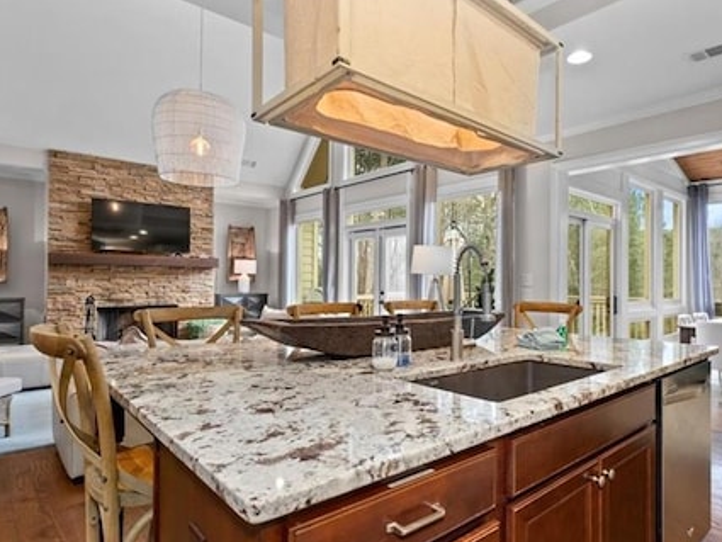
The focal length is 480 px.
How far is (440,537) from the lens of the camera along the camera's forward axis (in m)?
0.90

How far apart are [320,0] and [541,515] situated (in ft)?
4.65

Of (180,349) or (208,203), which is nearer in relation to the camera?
(180,349)

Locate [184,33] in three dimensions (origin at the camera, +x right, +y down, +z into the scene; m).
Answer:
(-1.95, -2.71, 5.88)

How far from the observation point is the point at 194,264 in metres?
8.19

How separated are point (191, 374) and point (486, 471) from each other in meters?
1.00

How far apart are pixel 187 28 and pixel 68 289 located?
3.95 meters

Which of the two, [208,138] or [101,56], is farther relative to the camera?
[101,56]

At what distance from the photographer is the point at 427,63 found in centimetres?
135

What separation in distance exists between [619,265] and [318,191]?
496 cm

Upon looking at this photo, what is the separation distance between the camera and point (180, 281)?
8.28 meters

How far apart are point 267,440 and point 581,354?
57.4 inches

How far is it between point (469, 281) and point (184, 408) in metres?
4.53

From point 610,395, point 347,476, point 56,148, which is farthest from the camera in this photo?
point 56,148

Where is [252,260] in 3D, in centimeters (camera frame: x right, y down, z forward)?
(-203, -19, 974)

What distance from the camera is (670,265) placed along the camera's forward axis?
632 cm

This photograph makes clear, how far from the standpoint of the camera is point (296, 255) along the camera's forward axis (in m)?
9.21

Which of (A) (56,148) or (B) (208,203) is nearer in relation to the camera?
(A) (56,148)

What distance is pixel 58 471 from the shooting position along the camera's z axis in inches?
133

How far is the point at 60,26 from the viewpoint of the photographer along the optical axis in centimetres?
560

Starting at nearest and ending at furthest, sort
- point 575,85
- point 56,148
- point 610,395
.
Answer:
point 610,395, point 575,85, point 56,148

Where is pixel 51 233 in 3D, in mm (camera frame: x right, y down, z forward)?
(-4149, -504, 7302)

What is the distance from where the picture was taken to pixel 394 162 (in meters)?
6.61
